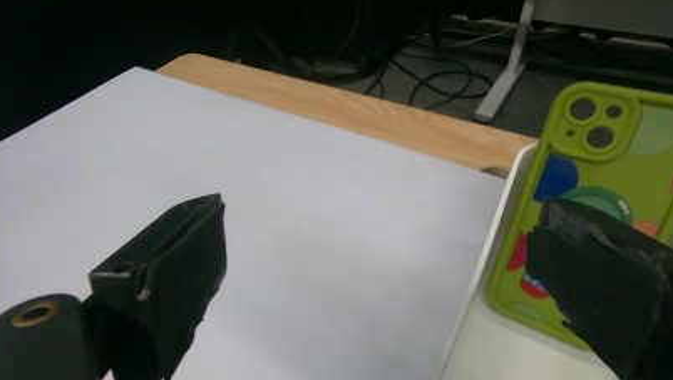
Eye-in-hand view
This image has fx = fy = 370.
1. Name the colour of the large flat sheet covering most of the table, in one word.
White
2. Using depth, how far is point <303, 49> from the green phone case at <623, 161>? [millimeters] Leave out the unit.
1528
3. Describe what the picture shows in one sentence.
Two dark gripper fingers reach over a table covered by a white sheet, with a green phone case decorated with colourful shapes lying in a white tray or box on the right, and cables on the floor behind.
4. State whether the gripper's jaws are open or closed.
Open, with a wide gap
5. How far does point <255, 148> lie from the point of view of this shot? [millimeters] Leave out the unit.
398
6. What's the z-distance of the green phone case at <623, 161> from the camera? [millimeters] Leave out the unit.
196
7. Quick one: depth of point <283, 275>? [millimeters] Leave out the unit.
285
